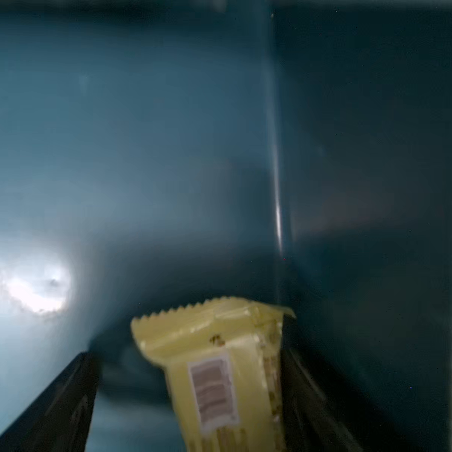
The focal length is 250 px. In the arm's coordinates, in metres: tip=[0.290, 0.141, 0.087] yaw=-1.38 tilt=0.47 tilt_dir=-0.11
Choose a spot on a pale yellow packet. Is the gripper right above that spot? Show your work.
Pale yellow packet: pixel (214, 342)
Where the gripper would land: (191, 363)
Error right in the picture ≈ 0.006 m
Error up in the picture ≈ 0.013 m
Picture right, in the arm's axes = (cos(yaw), sin(yaw)) = (cos(-1.38), sin(-1.38)) = (0.190, -0.982)
Picture up, in the arm's axes = (-sin(yaw), cos(yaw)) = (0.982, 0.190)
Move = error right * picture right + error up * picture up = 0.006 * (0.190, -0.982) + 0.013 * (0.982, 0.190) = (0.014, -0.003) m
Target = tip + move = (0.290, 0.141) + (0.014, -0.003) = (0.304, 0.138) m
Length of the move = sqrt(0.014^2 + (-0.003)^2) = 0.014 m
Lined up (within 0.02 m)? 0.014 < 0.02, so yes
